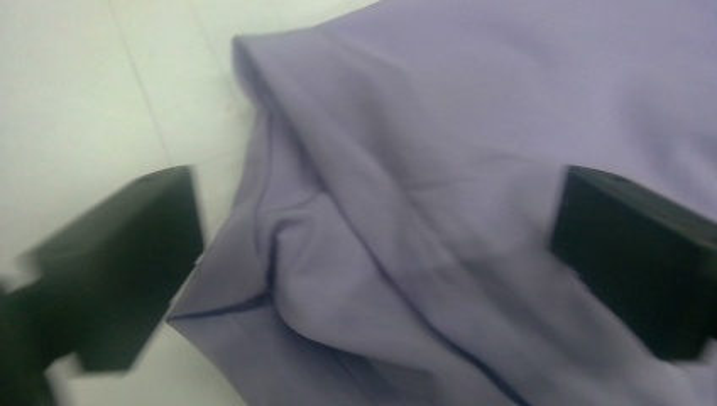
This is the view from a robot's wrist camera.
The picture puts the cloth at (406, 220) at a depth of 10 centimetres.
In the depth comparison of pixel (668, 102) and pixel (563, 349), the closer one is pixel (563, 349).
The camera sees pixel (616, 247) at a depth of 7 centimetres.
